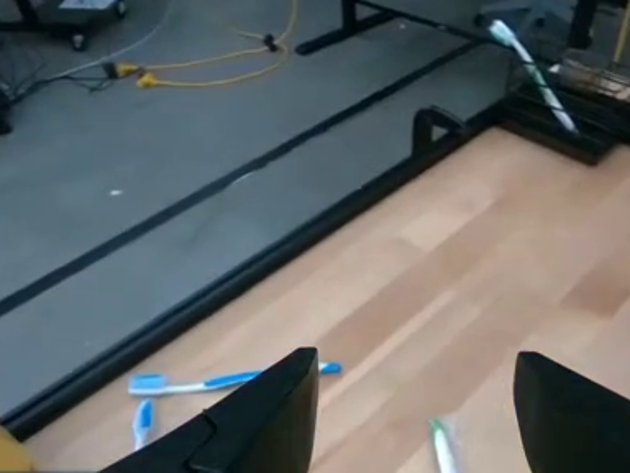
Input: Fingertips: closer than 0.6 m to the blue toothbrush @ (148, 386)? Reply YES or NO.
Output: YES
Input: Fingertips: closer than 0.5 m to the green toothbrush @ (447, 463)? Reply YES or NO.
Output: YES
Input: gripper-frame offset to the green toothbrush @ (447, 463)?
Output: 0.052 m right / 0.219 m down / 0.241 m forward
